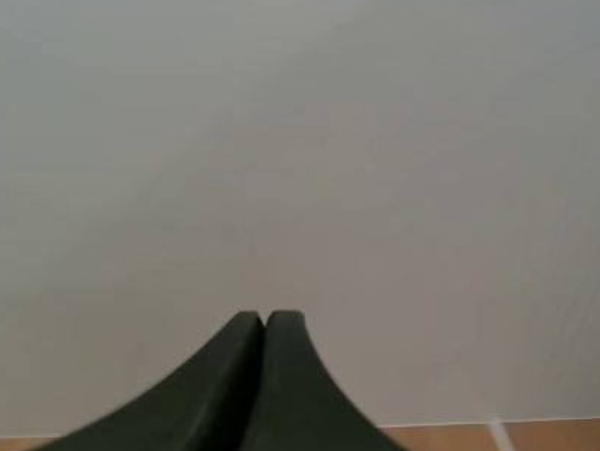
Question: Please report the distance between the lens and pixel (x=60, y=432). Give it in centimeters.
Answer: approx. 53.5 centimeters

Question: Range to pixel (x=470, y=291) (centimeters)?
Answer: approx. 47.0 centimeters

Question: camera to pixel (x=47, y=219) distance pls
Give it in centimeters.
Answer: approx. 45.9 centimeters

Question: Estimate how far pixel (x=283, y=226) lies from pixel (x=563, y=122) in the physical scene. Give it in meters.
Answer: approx. 0.225 meters

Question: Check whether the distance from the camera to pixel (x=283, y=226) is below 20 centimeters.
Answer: no

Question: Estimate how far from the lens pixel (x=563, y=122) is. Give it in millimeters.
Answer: approx. 414 millimeters

